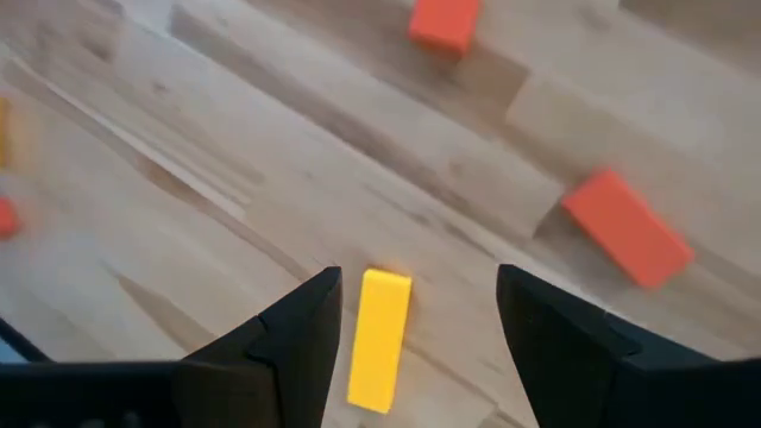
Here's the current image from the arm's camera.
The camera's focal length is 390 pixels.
<question>How far ahead of your fingertips is the yellow bar seen at (379, 339), counting only the way the gripper faces? Round it.</question>
<answer>11cm</answer>
<question>In the wrist-mounted camera's frame, is an up or a down shift needed to point at the yellow bar seen at (379, 339)?</question>
<answer>down</answer>
<question>I need to center on the yellow bar seen at (379, 339). Shift left or right?</question>
<answer>left</answer>
